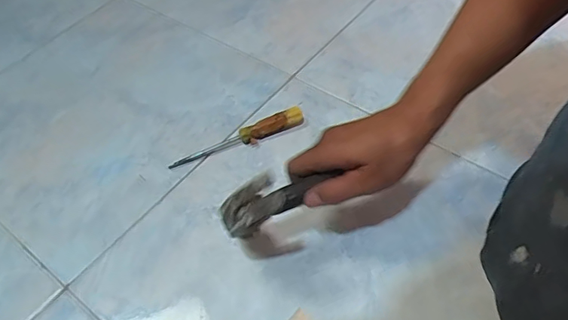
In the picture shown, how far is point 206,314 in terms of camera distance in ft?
1.570

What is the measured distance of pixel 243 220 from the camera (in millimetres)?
407

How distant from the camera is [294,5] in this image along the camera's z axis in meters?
0.785

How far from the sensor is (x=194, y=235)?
53.5cm

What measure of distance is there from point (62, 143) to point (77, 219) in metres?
0.129

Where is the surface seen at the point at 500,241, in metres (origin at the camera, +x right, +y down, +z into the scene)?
(0.179, 0.068, 0.395)

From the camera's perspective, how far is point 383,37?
0.730m

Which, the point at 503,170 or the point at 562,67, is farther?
the point at 562,67

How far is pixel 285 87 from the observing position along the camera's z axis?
66.7 cm

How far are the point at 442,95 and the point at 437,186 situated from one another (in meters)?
0.162

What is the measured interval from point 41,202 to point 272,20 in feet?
1.411

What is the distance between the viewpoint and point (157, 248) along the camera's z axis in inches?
20.81

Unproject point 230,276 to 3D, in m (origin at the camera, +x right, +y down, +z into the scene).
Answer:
(-0.057, 0.122, 0.502)

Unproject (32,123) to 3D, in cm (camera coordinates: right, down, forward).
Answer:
(-35.1, -5.1, 66.6)

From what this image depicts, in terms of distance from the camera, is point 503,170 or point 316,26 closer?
point 503,170

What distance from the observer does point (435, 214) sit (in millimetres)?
524

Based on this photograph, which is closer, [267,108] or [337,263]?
[337,263]

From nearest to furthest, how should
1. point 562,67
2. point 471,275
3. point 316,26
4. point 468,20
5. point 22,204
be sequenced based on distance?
point 468,20, point 471,275, point 22,204, point 562,67, point 316,26

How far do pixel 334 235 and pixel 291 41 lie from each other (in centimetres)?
33.8

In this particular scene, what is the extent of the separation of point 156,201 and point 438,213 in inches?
12.83

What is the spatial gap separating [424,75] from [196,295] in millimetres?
311

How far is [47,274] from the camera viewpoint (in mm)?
519

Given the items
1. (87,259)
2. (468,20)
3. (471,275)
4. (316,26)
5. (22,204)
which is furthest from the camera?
(316,26)
